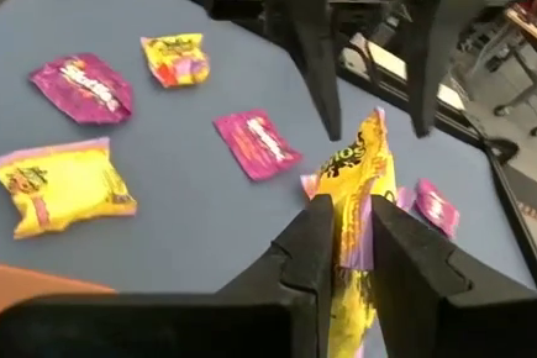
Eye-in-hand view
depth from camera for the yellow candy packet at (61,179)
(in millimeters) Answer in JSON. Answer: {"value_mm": 276}
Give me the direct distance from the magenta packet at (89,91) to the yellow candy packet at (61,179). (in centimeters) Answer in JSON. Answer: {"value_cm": 10.3}
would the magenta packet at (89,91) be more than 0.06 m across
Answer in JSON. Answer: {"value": true}
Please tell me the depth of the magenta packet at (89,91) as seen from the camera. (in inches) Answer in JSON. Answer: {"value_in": 13.7}
